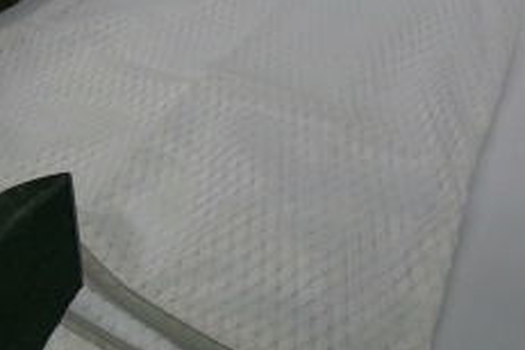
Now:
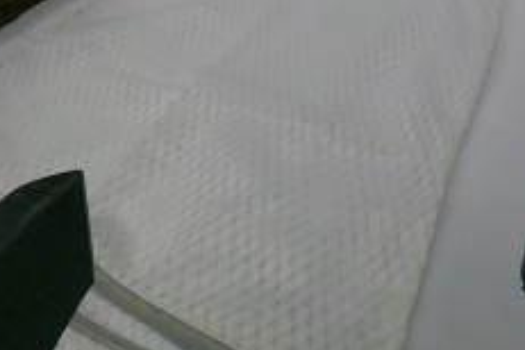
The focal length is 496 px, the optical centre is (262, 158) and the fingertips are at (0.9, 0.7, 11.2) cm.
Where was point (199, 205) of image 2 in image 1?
[210, 205]
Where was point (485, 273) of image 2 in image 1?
[509, 283]
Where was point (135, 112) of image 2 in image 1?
[141, 105]
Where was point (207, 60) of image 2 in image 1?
[217, 52]
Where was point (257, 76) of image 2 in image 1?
[270, 71]
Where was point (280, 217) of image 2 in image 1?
[297, 219]
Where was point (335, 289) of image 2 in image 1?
[355, 298]
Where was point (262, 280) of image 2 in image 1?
[278, 286]
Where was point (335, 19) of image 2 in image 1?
[349, 14]
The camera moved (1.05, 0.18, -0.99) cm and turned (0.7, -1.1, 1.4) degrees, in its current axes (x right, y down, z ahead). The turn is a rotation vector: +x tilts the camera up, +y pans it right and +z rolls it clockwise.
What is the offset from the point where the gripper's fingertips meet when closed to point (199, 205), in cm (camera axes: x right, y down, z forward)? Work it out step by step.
Same point in image 1: (210, 205)
Lens distortion: small
Without the rotation = (210, 205) rotated by (-0.7, 1.1, -1.4) degrees = (221, 212)
Shift in x = 221 - 199 = 22 px
Pixels from centre = 221 - 262 = -41 px
Depth = (focal length * move right - pixels from centre * move ahead) / shift = (496 * 1.05 - (-41) * (-0.99)) / 22 = (520.8 - 40.59) / 22 = 480.21 / 22 = 21.8 cm
Right of the camera = (x - centre x) * depth / focal length = (199 - 262) * 21.8 / 496 = -2.8 cm
Down from the camera = (y - centre y) * depth / focal length = (205 - 158) * 21.8 / 496 = 2.1 cm
Offset = (right, down, depth) - fingertips = (-2.8, 2.1, 21.8) - (0.9, 0.7, 11.2) = (-3.7, 1.4, 10.6) cm
Would the fingertips close on that exact spot? no
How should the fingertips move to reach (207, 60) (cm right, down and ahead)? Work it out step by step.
Same point in image 1: (217, 52)
Lens distortion: small
Without the rotation = (217, 52) rotated by (-0.7, 1.1, -1.4) degrees = (224, 59)
Shift in x = 224 - 207 = 17 px
Pixels from centre = 224 - 262 = -38 px
Depth = (focal length * move right - pixels from centre * move ahead) / shift = (496 * 1.05 - (-38) * (-0.99)) / 17 = (520.8 - 37.62) / 17 = 483.18 / 17 = 28.4 cm
Right of the camera = (x - centre x) * depth / focal length = (207 - 262) * 28.4 / 496 = -3.1 cm
Down from the camera = (y - centre y) * depth / focal length = (60 - 158) * 28.4 / 496 = -5.6 cm
Offset = (right, down, depth) - fingertips = (-3.1, -5.6, 28.4) - (0.9, 0.7, 11.2) = (-4.0, -6.3, 17.2) cm
Would the fingertips close on that exact spot? no
